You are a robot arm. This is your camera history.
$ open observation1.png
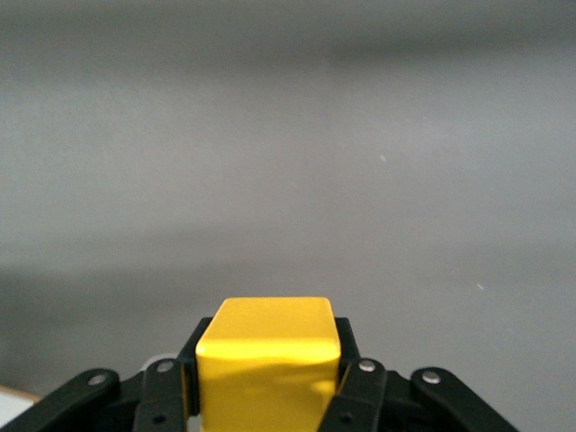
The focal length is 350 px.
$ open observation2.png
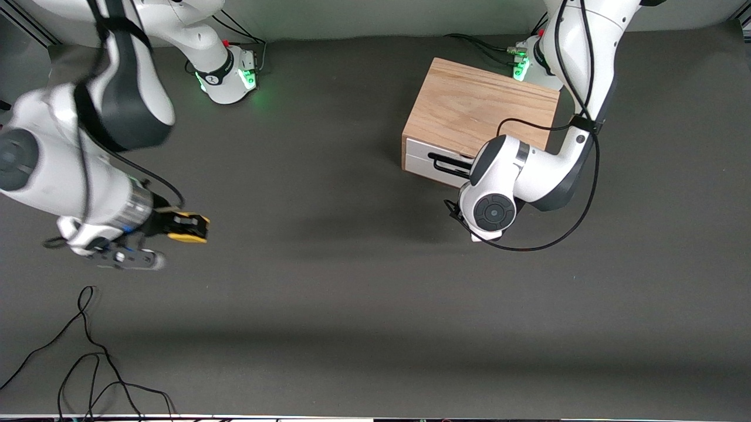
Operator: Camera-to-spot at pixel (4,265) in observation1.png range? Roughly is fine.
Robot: Approx. 51 cm.
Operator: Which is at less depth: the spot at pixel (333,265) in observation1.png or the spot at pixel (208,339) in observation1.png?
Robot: The spot at pixel (208,339) in observation1.png.
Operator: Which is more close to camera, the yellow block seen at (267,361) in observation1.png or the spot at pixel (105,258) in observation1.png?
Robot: The yellow block seen at (267,361) in observation1.png.
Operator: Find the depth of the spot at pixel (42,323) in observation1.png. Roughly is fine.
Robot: Approx. 53 cm.
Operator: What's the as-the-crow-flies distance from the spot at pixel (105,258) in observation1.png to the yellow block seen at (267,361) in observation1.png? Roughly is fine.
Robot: Approx. 46 cm.
